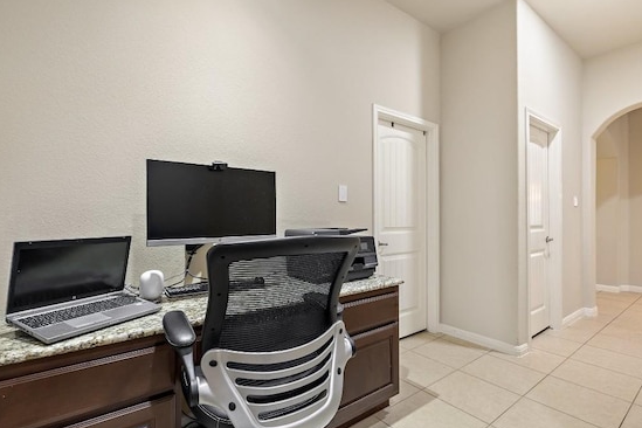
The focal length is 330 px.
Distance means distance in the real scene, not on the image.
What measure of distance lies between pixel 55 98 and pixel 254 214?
1048 millimetres

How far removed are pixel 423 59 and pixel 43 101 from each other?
3.04 meters

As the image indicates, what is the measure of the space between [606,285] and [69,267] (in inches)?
265

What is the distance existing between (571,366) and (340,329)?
2.41 m

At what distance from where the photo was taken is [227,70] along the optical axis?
6.84 feet

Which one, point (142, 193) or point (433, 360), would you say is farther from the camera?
point (433, 360)

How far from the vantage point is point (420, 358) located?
8.94 ft

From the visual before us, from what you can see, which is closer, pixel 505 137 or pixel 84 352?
pixel 84 352

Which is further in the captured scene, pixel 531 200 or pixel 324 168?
pixel 531 200

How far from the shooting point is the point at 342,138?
2.62 meters

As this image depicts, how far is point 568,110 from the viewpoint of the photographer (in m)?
3.66

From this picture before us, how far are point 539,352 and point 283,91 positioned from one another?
3021 millimetres

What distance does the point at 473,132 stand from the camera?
10.3 ft

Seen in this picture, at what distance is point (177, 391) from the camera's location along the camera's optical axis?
1.22 m

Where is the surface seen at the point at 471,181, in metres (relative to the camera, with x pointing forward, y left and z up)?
(3.13, -1.44, 0.30)

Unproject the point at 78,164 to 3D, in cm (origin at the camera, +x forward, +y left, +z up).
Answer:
(163, 116, 24)

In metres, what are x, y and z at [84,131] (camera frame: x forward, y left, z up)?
(1.65, 1.14, 0.40)

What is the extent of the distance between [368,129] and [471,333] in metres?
2.13

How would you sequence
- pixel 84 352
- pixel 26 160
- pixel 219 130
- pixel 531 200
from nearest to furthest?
pixel 84 352 < pixel 26 160 < pixel 219 130 < pixel 531 200

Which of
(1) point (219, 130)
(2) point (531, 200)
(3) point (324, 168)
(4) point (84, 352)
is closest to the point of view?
(4) point (84, 352)

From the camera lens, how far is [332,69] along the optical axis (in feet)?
8.45

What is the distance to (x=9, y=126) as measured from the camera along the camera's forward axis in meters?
1.50

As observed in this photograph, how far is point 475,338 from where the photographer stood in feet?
9.94
